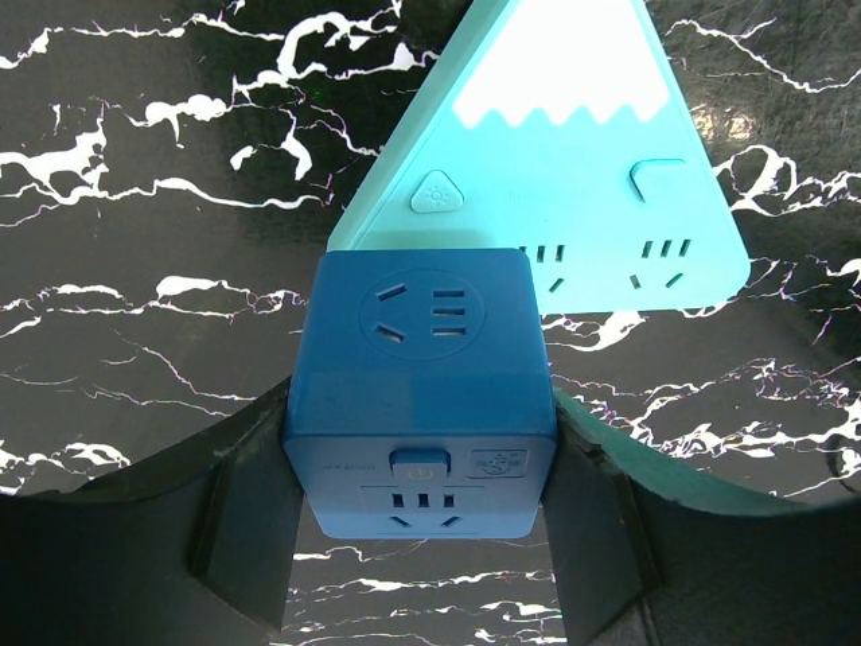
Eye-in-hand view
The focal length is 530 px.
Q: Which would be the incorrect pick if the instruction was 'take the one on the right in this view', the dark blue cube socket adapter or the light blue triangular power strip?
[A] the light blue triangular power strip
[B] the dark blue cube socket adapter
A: B
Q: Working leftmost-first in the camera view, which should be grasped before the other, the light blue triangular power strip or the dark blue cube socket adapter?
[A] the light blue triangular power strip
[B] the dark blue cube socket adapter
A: B
